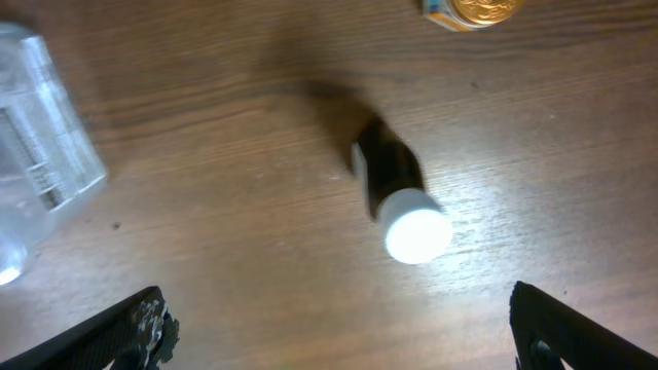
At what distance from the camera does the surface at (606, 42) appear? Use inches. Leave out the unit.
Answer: 8.9
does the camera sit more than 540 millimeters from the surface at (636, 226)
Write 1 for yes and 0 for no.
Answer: 0
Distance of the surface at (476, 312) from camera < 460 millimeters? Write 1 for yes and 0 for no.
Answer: 1
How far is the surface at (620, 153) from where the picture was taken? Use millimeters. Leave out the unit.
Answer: 260
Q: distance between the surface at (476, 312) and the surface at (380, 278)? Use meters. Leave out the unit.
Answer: 0.107
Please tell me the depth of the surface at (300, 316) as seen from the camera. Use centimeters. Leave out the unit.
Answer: 30.7
